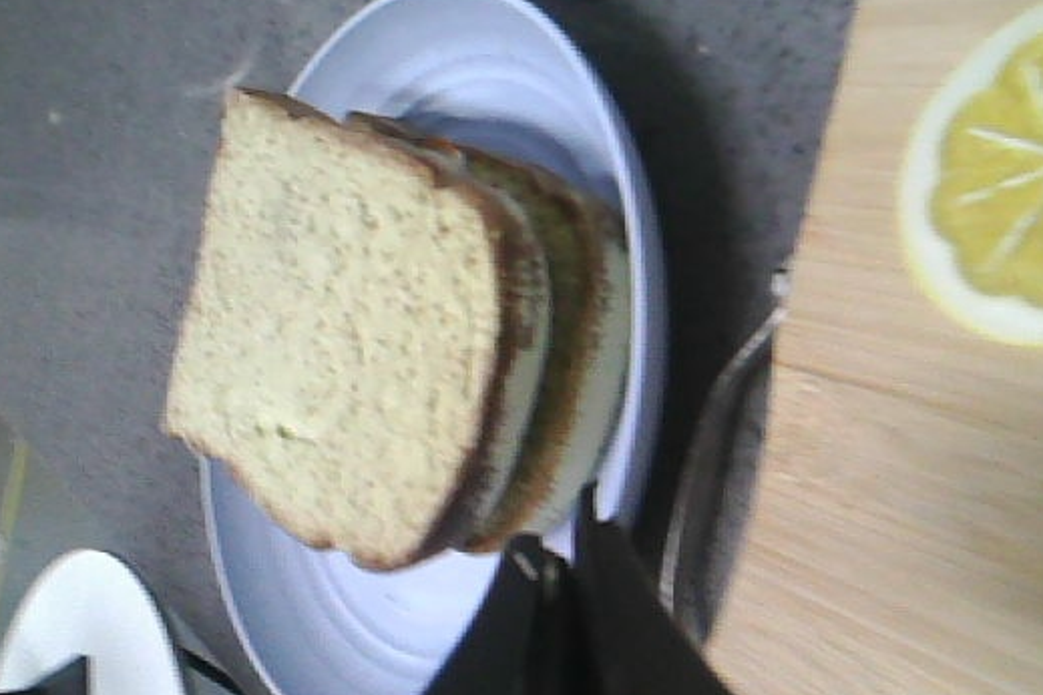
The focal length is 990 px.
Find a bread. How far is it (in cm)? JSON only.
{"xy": [360, 354], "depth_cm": 25.5}
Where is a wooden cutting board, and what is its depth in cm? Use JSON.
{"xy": [959, 621], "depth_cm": 17.5}
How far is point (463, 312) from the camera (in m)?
0.227
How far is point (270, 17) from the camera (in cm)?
43.6
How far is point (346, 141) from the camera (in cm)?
26.1
